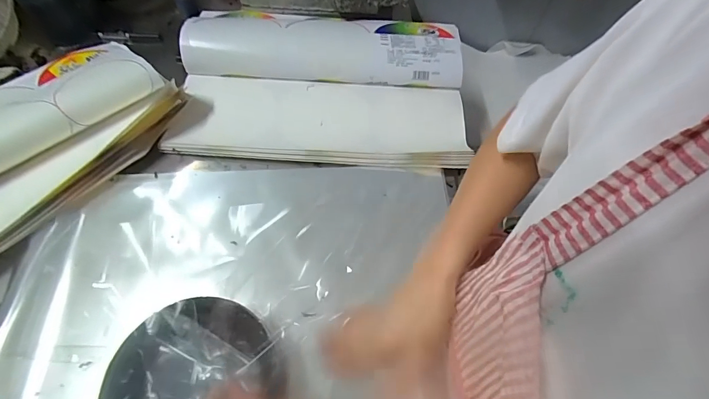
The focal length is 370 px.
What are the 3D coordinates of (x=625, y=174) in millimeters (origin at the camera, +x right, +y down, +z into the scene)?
(149, -14, 203)

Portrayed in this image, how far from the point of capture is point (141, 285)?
51.2 cm

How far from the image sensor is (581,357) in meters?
0.205

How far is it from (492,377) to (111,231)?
1.725 ft

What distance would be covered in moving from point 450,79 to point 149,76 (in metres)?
0.510

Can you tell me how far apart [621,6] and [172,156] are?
1.162m

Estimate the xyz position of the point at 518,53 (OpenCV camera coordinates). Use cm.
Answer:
(47.4, -42.1, 106.9)

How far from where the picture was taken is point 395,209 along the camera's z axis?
548mm

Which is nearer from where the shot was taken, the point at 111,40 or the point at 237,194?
the point at 237,194

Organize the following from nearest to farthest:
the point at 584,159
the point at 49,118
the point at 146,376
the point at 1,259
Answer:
the point at 584,159, the point at 146,376, the point at 1,259, the point at 49,118

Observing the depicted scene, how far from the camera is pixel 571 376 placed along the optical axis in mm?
207

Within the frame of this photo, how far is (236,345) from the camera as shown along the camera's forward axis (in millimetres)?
412

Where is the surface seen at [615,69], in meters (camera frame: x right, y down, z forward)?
(0.165, -0.082, 0.234)

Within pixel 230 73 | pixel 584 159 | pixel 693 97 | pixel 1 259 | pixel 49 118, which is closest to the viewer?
pixel 693 97

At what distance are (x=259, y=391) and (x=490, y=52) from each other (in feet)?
3.399

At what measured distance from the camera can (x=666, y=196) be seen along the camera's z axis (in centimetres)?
19.0

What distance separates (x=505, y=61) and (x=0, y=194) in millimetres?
1163

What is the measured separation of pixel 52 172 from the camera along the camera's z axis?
554mm

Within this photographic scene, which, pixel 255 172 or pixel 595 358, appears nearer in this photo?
pixel 595 358

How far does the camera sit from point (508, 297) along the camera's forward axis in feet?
0.867

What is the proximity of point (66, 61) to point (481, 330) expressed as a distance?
74.2 centimetres

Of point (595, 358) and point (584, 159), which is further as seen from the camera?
point (584, 159)

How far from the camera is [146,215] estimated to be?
54.0cm
